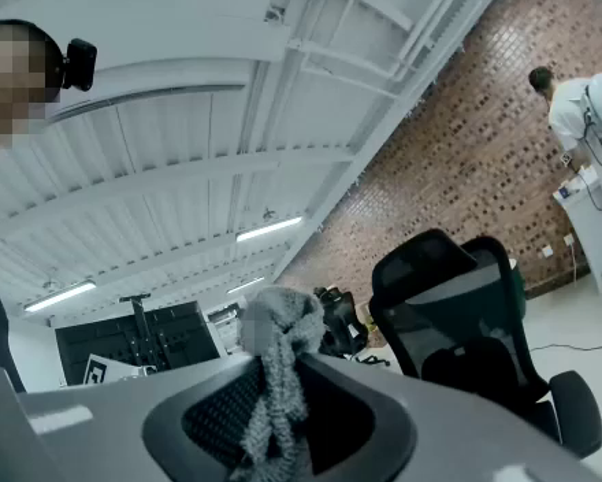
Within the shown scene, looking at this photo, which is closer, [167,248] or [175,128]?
[175,128]

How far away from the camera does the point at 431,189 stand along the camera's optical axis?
225.6cm

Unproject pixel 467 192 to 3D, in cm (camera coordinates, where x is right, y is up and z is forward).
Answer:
(180.8, 53.8, 192.1)

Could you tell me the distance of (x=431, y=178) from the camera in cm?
221.7

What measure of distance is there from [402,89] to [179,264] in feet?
14.46

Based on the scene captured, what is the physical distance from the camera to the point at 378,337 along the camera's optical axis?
3.11 m

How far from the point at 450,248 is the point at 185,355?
1792 millimetres

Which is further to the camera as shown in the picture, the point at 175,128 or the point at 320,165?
the point at 320,165

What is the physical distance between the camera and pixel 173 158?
1.71 m

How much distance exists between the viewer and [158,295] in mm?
3769

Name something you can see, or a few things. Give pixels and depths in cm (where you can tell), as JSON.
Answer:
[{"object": "grey cloth", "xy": [272, 414]}, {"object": "chair", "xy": [463, 315], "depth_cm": 54.2}]

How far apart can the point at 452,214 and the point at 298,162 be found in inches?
76.34

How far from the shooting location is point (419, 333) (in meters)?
0.65

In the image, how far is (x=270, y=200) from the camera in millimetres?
3237

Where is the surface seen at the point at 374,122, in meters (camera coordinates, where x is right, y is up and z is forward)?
(1.026, 1.640, 2.612)

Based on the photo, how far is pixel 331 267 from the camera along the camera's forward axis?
4.16m

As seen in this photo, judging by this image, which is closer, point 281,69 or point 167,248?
point 281,69

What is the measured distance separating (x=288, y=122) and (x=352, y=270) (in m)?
2.64
